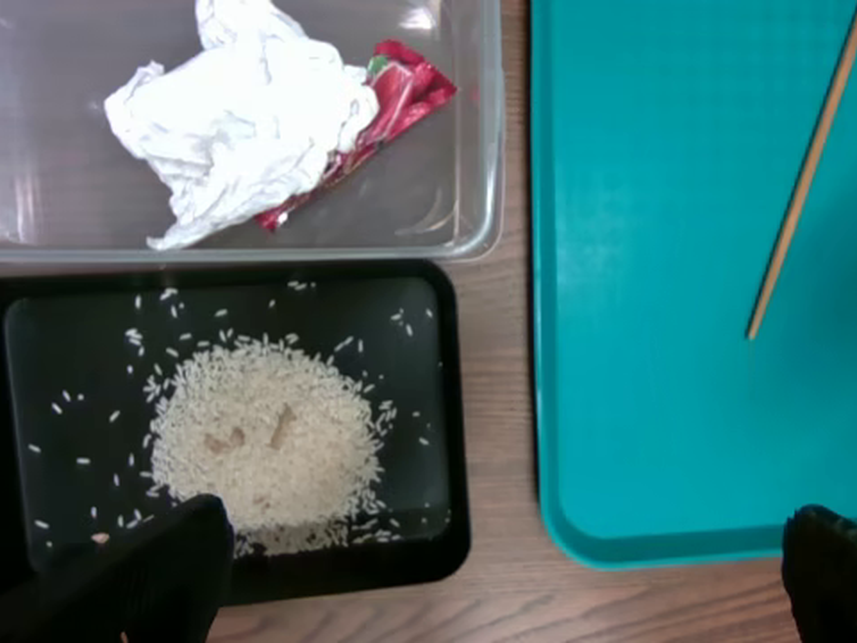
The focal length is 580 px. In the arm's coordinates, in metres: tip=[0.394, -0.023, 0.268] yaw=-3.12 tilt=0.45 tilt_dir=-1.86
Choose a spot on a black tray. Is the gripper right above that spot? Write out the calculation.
Black tray: pixel (31, 331)
Spot straight below the gripper: (447, 364)
Error right in the picture ~ -0.240 m
Error up in the picture ~ 0.020 m
Picture right, in the arm's axes = (cos(yaw), sin(yaw)) = (cos(-3.12), sin(-3.12)) = (-1.000, -0.022)
Picture up, in the arm's axes = (-sin(yaw), cos(yaw)) = (0.022, -1.000)
Move = error right * picture right + error up * picture up = -0.240 * (-1.000, -0.022) + 0.020 * (0.022, -1.000) = (0.240, -0.015) m
Target = tip + move = (0.394, -0.023) + (0.240, -0.015) = (0.634, -0.038) m
Length of the move = sqrt(0.240**2 + (-0.015)**2) = 0.240 m
Lined up (within 0.02 m)? 0.240 >= 0.02, so no
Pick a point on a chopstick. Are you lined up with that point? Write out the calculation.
Chopstick: pixel (784, 247)
Spot straight below the gripper: (447, 364)
Error right in the picture ~ 0.223 m
Error up in the picture ~ 0.076 m
Picture right, in the arm's axes = (cos(yaw), sin(yaw)) = (cos(-3.12), sin(-3.12)) = (-1.000, -0.022)
Picture up, in the arm's axes = (-sin(yaw), cos(yaw)) = (0.022, -1.000)
Move = error right * picture right + error up * picture up = 0.223 * (-1.000, -0.022) + 0.076 * (0.022, -1.000) = (-0.221, -0.081) m
Target = tip + move = (0.394, -0.023) + (-0.221, -0.081) = (0.173, -0.104) m
Length of the move = sqrt((-0.221)**2 + (-0.081)**2) = 0.235 m
Lined up (within 0.02 m)? 0.235 >= 0.02, so no
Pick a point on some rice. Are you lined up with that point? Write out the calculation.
Rice: pixel (284, 461)
Spot straight below the gripper: (447, 364)
Error right in the picture ~ -0.099 m
Error up in the picture ~ -0.060 m
Picture right, in the arm's axes = (cos(yaw), sin(yaw)) = (cos(-3.12), sin(-3.12)) = (-1.000, -0.022)
Picture up, in the arm's axes = (-sin(yaw), cos(yaw)) = (0.022, -1.000)
Move = error right * picture right + error up * picture up = -0.099 * (-1.000, -0.022) + (-0.060) * (0.022, -1.000) = (0.098, 0.062) m
Target = tip + move = (0.394, -0.023) + (0.098, 0.062) = (0.492, 0.039) m
Length of the move = sqrt(0.098**2 + 0.062**2) = 0.116 m
Lined up (within 0.02 m)? 0.116 >= 0.02, so no
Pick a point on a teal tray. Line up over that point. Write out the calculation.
Teal tray: pixel (709, 429)
Spot straight below the gripper: (447, 364)
Error right in the picture ~ 0.175 m
Error up in the picture ~ -0.046 m
Picture right, in the arm's axes = (cos(yaw), sin(yaw)) = (cos(-3.12), sin(-3.12)) = (-1.000, -0.022)
Picture up, in the arm's axes = (-sin(yaw), cos(yaw)) = (0.022, -1.000)
Move = error right * picture right + error up * picture up = 0.175 * (-1.000, -0.022) + (-0.046) * (0.022, -1.000) = (-0.176, 0.042) m
Target = tip + move = (0.394, -0.023) + (-0.176, 0.042) = (0.218, 0.019) m
Length of the move = sqrt((-0.176)**2 + 0.042**2) = 0.181 m
Already lined up (within 0.02 m)? 0.181 >= 0.02, so no
